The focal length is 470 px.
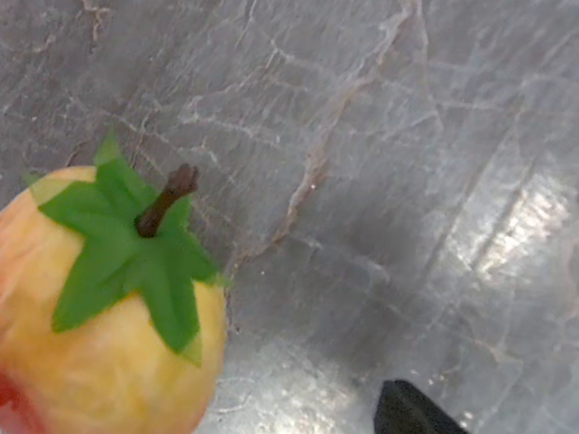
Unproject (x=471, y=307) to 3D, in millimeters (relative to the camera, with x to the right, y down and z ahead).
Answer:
(38, 17, 125)

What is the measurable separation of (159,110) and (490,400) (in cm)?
9.9

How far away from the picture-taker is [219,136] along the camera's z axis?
0.12 meters

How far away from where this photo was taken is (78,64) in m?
0.11

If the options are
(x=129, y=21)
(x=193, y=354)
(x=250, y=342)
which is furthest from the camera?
(x=250, y=342)

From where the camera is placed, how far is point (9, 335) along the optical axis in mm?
74

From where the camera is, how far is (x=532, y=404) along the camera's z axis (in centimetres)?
13.0

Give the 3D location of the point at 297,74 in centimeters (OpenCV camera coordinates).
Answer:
(0.1, -3.1, 11.1)

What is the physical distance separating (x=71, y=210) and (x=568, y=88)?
4.03 inches

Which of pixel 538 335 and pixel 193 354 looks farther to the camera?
pixel 538 335

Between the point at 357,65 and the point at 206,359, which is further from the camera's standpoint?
the point at 357,65

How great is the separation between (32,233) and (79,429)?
1.26 inches

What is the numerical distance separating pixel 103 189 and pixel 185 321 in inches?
1.08

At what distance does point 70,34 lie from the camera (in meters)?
0.11

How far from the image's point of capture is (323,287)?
0.12 metres

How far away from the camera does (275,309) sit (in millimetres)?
125

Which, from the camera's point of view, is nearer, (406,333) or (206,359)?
(206,359)

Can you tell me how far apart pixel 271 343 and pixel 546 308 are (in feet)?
0.20

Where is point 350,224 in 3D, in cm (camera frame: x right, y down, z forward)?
(1.2, 0.1, 12.0)

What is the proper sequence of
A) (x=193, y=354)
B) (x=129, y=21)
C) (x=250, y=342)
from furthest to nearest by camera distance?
(x=250, y=342), (x=129, y=21), (x=193, y=354)

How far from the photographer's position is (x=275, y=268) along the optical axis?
123 millimetres

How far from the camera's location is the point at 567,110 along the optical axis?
11.4cm
